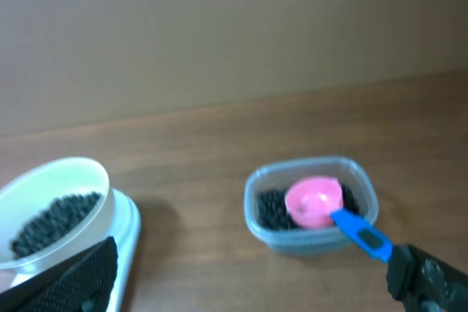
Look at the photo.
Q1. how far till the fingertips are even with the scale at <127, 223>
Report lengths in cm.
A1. 25.9 centimeters.

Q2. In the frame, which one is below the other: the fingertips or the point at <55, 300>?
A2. The point at <55, 300>.

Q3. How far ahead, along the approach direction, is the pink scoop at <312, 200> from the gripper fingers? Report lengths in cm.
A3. 26.4 centimeters.

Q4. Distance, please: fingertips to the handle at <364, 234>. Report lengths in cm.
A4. 23.2 centimeters.

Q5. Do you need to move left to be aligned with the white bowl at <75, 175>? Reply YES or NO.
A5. YES.

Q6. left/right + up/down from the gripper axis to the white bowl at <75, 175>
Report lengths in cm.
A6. Left: 27.9 centimeters, down: 14.4 centimeters.

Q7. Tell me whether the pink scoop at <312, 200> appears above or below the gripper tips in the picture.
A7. Above.

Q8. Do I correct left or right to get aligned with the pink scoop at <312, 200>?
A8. Right.

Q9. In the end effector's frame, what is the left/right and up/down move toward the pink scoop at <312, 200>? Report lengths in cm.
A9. Right: 7.4 centimeters, down: 15.6 centimeters.

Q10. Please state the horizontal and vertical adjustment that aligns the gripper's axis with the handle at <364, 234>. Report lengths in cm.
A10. Right: 10.8 centimeters, down: 12.8 centimeters.

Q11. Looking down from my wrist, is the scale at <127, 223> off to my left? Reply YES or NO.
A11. YES.

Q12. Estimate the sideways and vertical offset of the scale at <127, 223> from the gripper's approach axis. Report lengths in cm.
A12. Left: 18.8 centimeters, down: 19.4 centimeters.

